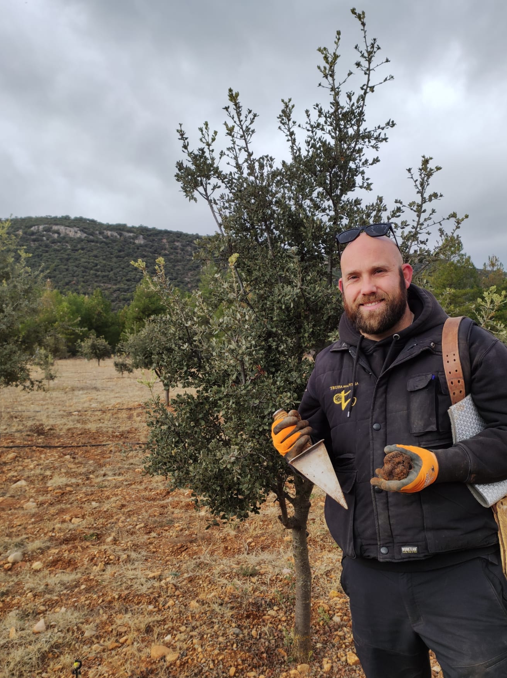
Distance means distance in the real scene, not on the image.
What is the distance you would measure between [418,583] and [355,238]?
1752 millimetres

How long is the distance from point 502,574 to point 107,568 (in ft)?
16.0

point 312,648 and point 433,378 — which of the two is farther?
point 312,648

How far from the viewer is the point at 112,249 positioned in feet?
257

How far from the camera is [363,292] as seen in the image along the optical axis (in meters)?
2.28

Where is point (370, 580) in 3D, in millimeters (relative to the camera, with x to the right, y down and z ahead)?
(574, 1184, 2084)

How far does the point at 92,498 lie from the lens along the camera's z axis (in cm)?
786

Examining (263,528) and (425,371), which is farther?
(263,528)

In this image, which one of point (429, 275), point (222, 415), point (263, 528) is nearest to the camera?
point (222, 415)

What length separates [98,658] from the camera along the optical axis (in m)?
3.71

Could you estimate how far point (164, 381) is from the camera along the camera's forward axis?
3271mm

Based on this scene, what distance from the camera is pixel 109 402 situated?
18.2 m

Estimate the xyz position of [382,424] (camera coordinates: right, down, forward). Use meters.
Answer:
(0.63, 0.42, 2.12)

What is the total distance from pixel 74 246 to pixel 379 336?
82.8 metres

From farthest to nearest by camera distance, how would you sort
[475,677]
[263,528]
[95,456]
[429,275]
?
[95,456] → [263,528] → [429,275] → [475,677]

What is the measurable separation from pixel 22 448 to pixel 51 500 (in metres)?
4.08

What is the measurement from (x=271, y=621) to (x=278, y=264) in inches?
136

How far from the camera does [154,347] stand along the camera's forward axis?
3473mm

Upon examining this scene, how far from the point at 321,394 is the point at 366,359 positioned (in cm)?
35

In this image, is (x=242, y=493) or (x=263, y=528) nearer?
(x=242, y=493)

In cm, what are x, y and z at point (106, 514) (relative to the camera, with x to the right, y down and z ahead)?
(-242, 289, 710)

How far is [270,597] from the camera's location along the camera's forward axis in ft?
15.0

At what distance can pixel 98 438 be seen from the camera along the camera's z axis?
12.3 metres
